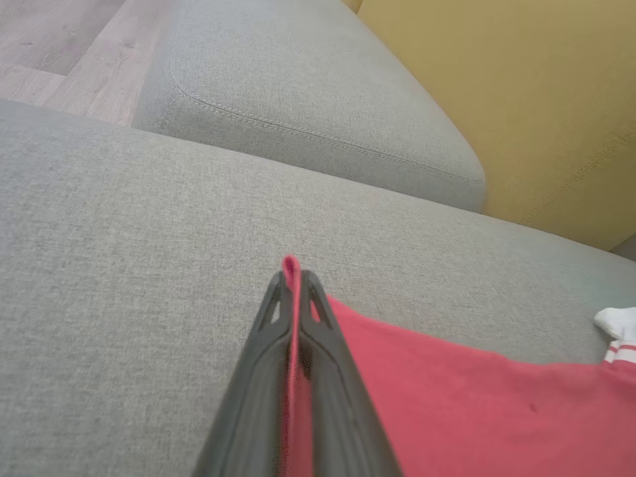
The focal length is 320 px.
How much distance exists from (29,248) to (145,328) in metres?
0.067

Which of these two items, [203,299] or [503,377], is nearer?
[203,299]

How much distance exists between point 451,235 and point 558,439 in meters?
0.162

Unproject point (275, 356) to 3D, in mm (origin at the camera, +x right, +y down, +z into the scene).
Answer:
(-10, 27, 71)

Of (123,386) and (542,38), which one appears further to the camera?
(542,38)

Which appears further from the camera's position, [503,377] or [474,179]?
[474,179]

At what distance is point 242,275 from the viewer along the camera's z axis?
0.547 ft

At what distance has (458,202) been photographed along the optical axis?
1.800 feet

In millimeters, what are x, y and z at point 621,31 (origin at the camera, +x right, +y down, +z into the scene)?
(445, -305, 488)

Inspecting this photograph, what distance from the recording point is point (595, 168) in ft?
1.689

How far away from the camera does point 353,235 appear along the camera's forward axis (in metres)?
0.230

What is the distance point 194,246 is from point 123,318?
0.174 feet

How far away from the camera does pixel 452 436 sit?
5.39 inches

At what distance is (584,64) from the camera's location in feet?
1.717

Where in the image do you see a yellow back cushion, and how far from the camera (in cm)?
[566, 99], 54.0 cm

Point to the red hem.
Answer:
[291, 265]

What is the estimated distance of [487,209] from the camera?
0.636 metres

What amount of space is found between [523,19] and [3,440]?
869 millimetres

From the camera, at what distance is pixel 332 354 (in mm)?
72
